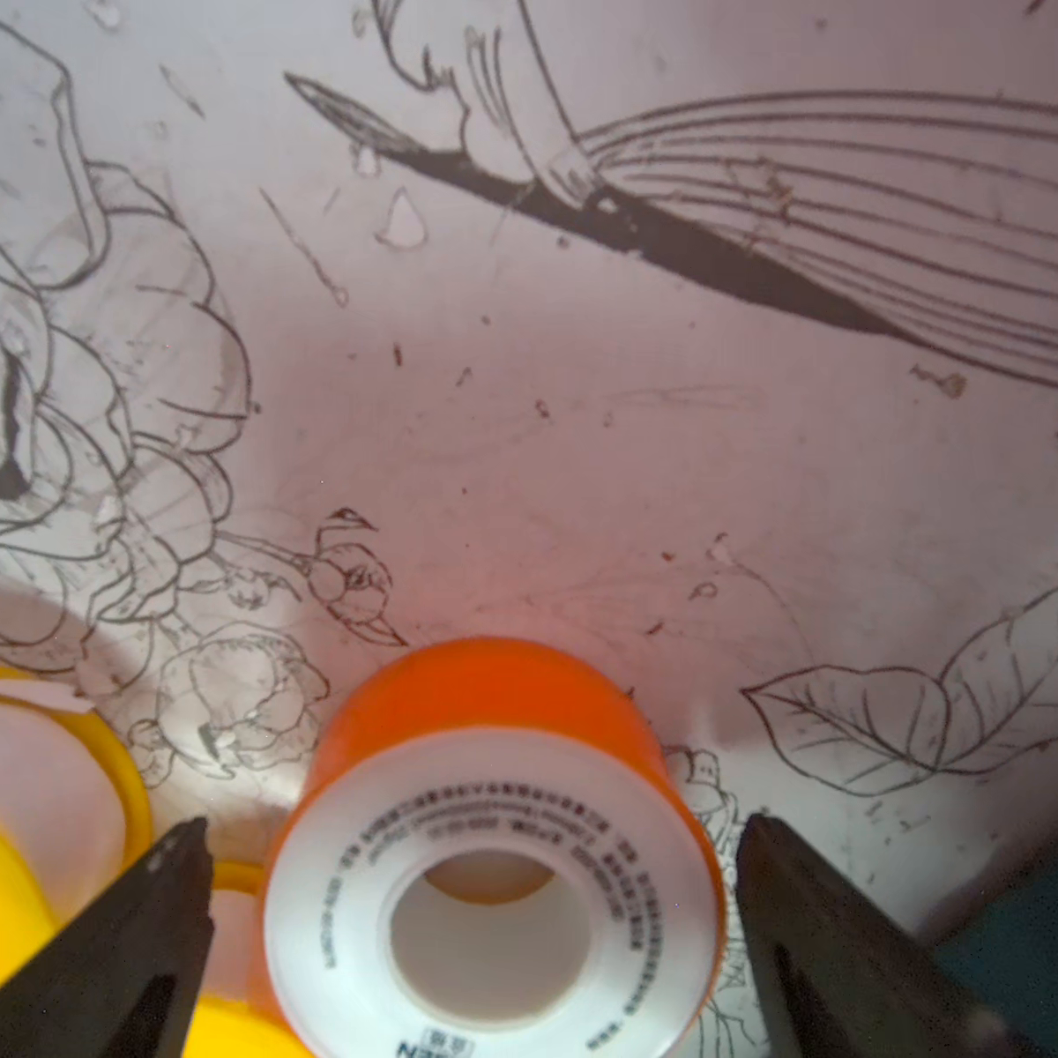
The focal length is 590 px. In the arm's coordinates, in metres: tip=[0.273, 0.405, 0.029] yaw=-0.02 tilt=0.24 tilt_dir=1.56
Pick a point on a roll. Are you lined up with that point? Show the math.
Roll: pixel (493, 901)
Where the gripper would land: (479, 778)
Error right in the picture: about 0.003 m
Error up in the picture: about -0.023 m
Picture right, in the arm's axes = (cos(yaw), sin(yaw)) = (cos(-0.02), sin(-0.02)) = (1.000, -0.020)
Picture up, in the arm's axes = (-sin(yaw), cos(yaw)) = (0.020, 1.000)
Move = error right * picture right + error up * picture up = 0.003 * (1.000, -0.020) + (-0.023) * (0.020, 1.000) = (0.003, -0.023) m
New position = tip + move = (0.273, 0.405) + (0.003, -0.023) = (0.276, 0.382) m
Length of the move = sqrt(0.003^2 + (-0.023)^2) = 0.023 m
Lined up (within 0.02 m)? 0.023 >= 0.02, so no
